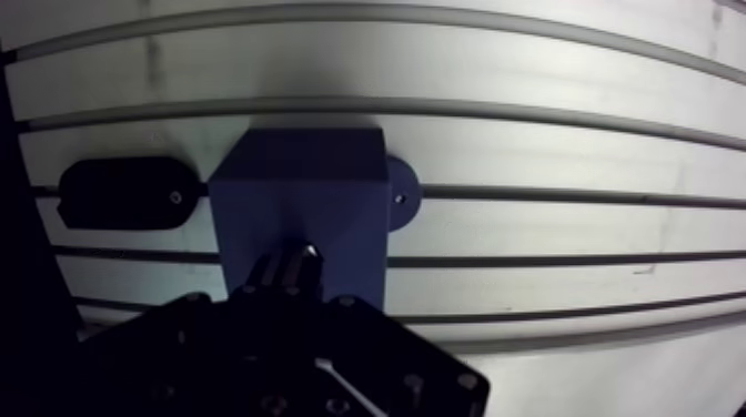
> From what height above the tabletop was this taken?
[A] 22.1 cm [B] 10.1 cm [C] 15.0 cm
A
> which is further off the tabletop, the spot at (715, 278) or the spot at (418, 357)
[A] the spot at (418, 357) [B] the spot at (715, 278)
A
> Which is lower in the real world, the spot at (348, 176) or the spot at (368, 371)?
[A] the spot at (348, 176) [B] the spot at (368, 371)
A
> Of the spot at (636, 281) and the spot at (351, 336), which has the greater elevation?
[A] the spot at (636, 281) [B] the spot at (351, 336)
B
